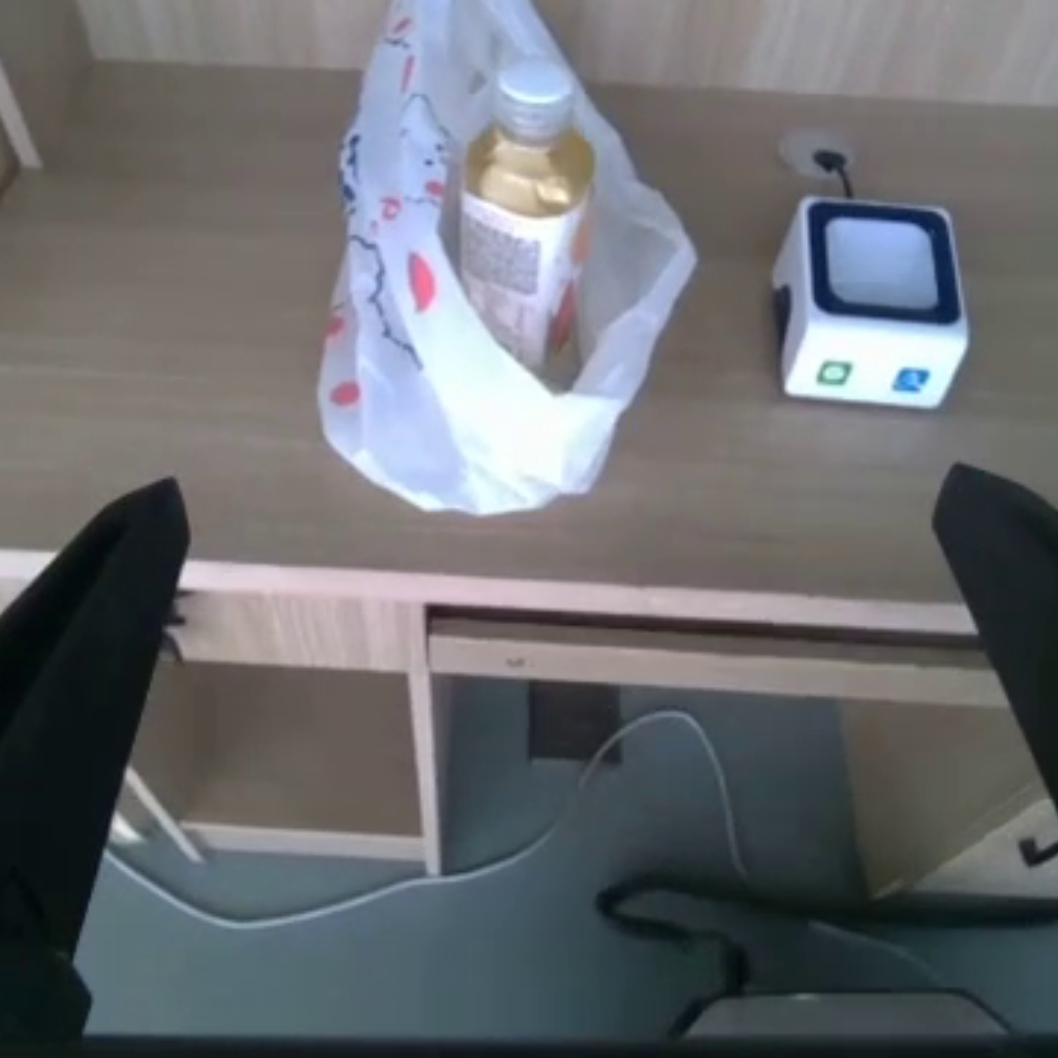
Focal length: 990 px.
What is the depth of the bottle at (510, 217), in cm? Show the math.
True span ≈ 6.4 cm
Endpoints: (463, 214), (586, 224)
Apparent span = √((586 - 463)² + (224 - 214)²) = 123 px
Distance from the camera = focal length · true span / apparent span = 990 · 6.4 / 123 = 51.5 cm
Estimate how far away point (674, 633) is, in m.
0.612
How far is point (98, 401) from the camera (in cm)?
58.7
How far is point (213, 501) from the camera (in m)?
0.547
